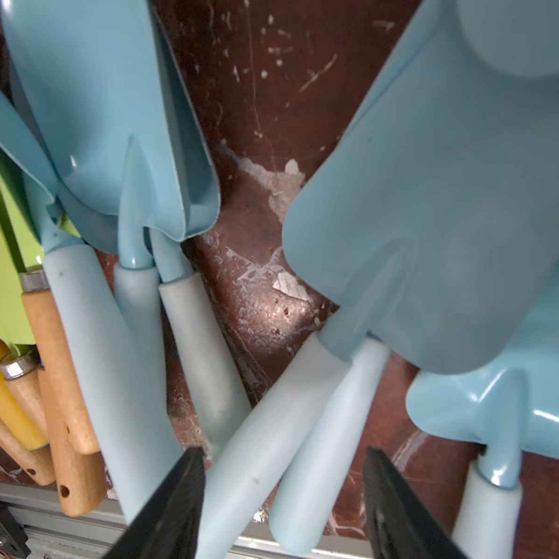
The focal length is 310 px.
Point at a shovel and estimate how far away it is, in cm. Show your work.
Pixel: (423, 234)
Opposite edges: (287, 215), (503, 345)
Size in pixels = sqrt((503 - 287)^2 + (345 - 215)^2) = 252 px
Real size ≈ 7.7 cm
Depth = focal length * real size / size in pixels = 310 * 7.7 / 252 = 9.5 cm
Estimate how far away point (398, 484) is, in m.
0.08
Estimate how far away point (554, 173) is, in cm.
7.2
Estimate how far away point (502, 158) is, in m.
0.08
